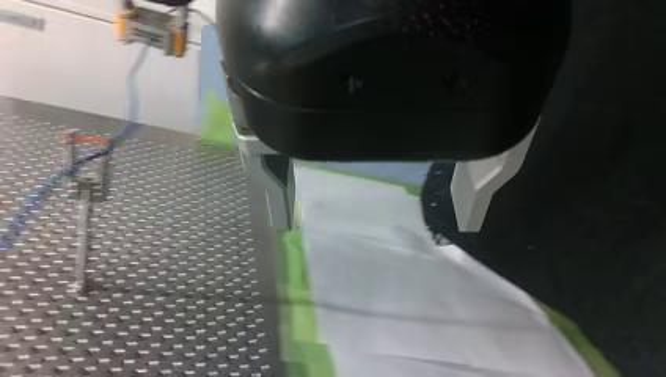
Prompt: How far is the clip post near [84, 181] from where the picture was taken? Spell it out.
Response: Sixteen inches

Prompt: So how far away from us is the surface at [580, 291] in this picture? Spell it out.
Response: Twenty-seven inches

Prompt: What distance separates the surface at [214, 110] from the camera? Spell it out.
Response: Thirty-three inches

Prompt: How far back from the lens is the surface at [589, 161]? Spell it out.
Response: Twenty-six inches

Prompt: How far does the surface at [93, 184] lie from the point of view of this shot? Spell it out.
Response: Sixteen inches

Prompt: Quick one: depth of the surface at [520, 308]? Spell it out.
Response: Twenty-eight inches

